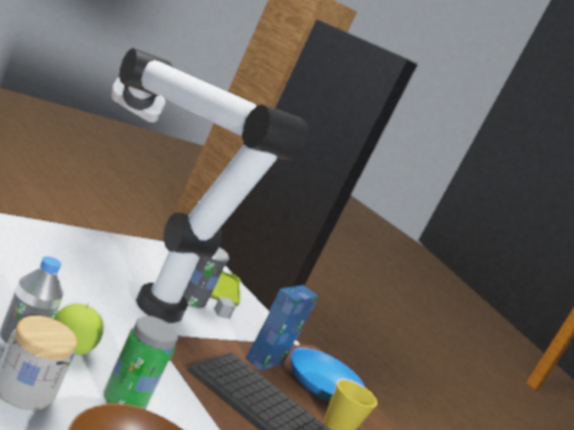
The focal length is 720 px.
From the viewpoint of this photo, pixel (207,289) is 1.45 m away.
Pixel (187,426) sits 1.07 m from the camera.
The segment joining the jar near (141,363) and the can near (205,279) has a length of 0.45 m.
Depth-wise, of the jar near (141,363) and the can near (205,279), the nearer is the jar.
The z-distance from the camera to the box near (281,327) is 1.32 m.
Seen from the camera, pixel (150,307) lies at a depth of 1.32 m.
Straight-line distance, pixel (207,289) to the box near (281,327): 0.21 m.
